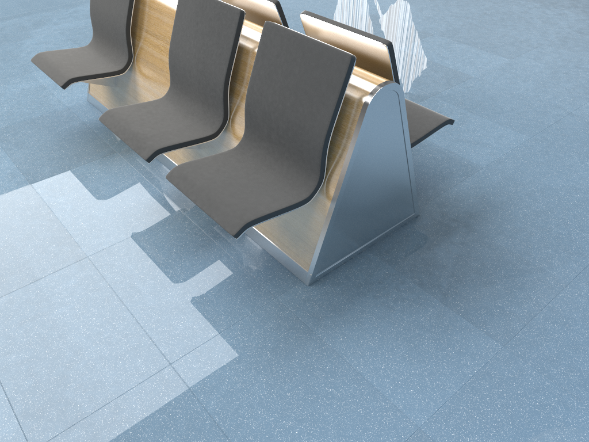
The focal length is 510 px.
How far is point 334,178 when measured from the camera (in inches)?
77.3

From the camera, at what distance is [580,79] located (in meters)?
3.71

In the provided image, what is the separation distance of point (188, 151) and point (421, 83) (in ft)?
6.17

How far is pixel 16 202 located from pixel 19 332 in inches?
35.1

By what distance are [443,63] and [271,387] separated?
3.07m

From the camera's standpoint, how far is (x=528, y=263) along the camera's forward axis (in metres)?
2.24

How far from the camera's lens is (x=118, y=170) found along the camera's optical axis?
2818 mm

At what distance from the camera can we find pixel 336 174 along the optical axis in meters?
1.95

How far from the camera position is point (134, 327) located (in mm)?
1976

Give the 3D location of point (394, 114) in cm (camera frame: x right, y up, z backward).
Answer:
(38, 41, -195)

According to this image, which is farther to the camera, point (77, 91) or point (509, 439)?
point (77, 91)

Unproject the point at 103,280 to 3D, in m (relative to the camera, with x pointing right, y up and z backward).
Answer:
(-0.81, -0.25, -2.17)

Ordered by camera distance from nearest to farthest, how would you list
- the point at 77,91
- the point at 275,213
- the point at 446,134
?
the point at 275,213 < the point at 446,134 < the point at 77,91

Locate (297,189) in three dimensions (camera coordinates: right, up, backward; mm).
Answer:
(13, 126, -2017)

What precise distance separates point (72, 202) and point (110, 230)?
1.09ft

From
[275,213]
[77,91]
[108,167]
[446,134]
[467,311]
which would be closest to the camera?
[275,213]

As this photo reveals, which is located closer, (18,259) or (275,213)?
(275,213)

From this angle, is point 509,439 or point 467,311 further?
point 467,311

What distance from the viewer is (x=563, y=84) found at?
12.0 feet

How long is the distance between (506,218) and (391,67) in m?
1.04

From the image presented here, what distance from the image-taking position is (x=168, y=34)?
2.66 m

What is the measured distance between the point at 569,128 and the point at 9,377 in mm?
3240

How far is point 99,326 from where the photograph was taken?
198 centimetres
